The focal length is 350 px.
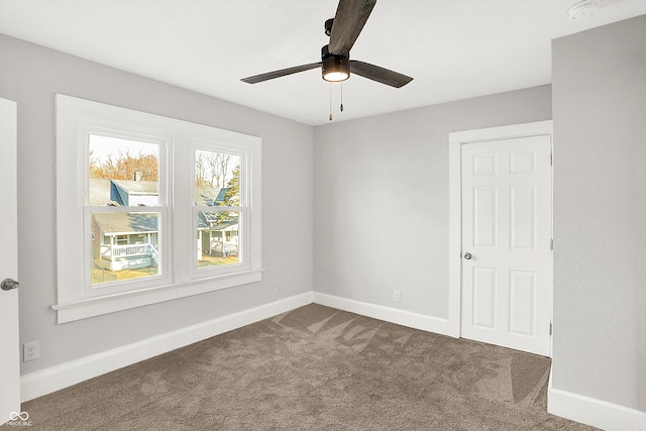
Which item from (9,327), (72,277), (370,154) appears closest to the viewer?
(9,327)

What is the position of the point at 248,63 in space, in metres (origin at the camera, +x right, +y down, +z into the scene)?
(-0.58, -1.19, 2.76)

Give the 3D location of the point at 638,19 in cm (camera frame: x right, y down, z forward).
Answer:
(187, -116, 209)

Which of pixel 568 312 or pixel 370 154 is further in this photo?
pixel 370 154

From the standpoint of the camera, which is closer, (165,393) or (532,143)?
(165,393)

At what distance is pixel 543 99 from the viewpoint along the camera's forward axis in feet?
10.5

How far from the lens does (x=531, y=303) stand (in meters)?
3.33

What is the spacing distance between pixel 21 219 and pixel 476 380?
3544 millimetres

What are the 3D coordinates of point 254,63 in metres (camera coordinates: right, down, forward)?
(-0.53, -1.19, 2.76)

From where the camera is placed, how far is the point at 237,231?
4027 millimetres

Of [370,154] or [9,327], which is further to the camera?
[370,154]

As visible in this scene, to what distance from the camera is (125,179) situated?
3033 millimetres

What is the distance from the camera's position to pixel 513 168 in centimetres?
338

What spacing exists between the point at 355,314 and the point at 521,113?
2.87 metres

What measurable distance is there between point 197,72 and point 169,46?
459mm

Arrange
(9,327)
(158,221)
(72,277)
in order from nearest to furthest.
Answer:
(9,327), (72,277), (158,221)

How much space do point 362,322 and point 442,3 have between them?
3279mm

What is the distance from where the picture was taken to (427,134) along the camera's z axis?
3889 millimetres

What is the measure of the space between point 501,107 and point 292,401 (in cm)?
321

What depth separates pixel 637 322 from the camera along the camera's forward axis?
2.10m

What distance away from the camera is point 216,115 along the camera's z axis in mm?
3680

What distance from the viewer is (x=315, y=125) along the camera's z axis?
4867 millimetres

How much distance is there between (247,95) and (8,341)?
8.87 ft
